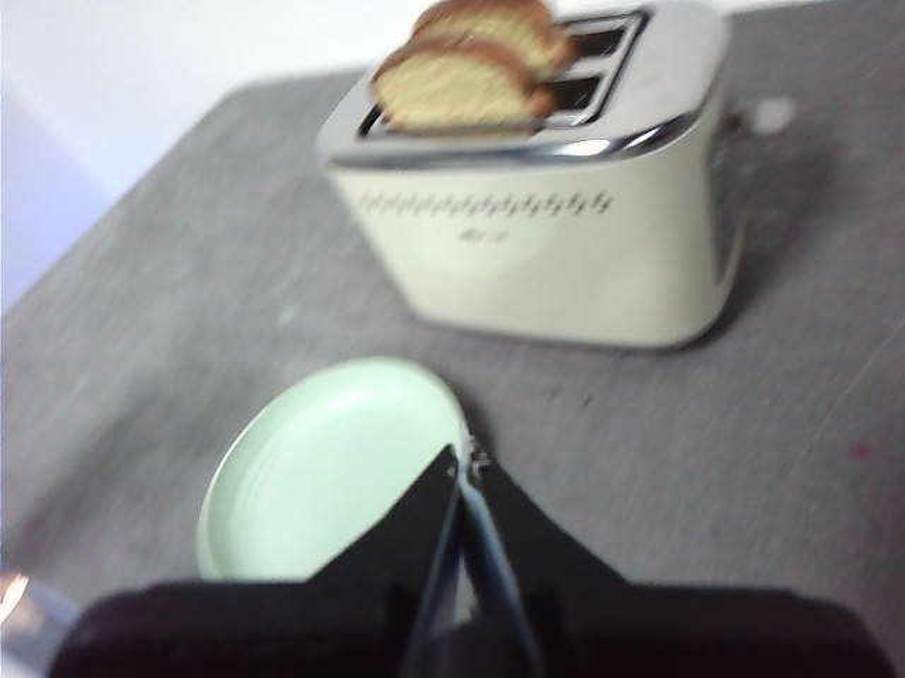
Camera distance of the toaster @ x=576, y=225? I need it in centimeters. 35.3 cm
Need the left-right offset of the bread @ x=447, y=81 wrt the fingertips. I need it in centimeters. 0.8 cm left
Give the lateral move that would center the gripper on the toaster. I need it in centimeters. 6.3 cm right
As viewed from the wrist camera, by how much is the bread @ x=447, y=81 above or below the gripper's line? I need it in centimeters. 7.7 cm up
Need the left-right offset of the mint-green plate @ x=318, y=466 wrt the fingertips. I need it in centimeters. 10.6 cm left
What's the vertical misalignment between the gripper heading and the mint-green plate, seen in the wrist cam? I need it in centimeters. 18.7 cm down
